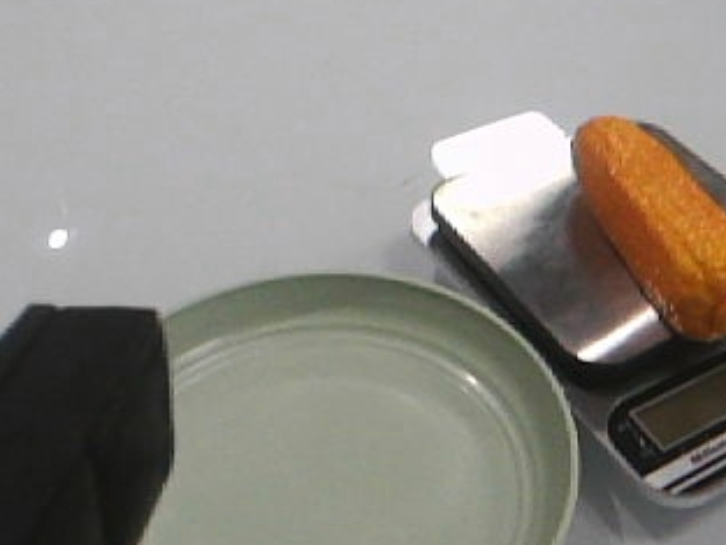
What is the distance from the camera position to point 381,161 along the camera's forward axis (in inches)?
24.31

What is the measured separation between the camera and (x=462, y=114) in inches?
25.63

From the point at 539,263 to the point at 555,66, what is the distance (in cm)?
24.1

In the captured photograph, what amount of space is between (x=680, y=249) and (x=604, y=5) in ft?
1.18

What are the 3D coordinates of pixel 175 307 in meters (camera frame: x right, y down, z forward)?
(-0.077, 0.013, 0.492)

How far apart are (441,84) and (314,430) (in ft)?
0.92

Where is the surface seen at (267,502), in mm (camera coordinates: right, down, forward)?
(-33, 83, 439)

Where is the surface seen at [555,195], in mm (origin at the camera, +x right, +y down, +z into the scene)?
(89, -35, 522)

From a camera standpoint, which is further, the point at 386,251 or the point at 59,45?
the point at 59,45

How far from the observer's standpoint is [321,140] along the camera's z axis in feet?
2.09

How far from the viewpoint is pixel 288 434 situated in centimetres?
46.3

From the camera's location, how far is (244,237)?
0.57 m

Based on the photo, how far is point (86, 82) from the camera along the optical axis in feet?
2.28

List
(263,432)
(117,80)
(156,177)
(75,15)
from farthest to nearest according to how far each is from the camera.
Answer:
(75,15) → (117,80) → (156,177) → (263,432)

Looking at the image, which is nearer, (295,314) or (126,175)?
(295,314)

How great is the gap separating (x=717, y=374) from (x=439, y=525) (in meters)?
0.13

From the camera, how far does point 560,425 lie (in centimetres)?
43.2

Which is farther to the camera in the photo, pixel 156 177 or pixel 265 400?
pixel 156 177

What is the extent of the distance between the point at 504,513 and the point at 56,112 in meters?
0.38

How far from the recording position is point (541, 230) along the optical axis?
1.647ft

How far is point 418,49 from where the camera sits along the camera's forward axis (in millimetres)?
709

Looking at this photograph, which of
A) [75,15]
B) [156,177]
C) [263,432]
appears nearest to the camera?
[263,432]

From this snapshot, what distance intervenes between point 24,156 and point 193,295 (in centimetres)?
15.7
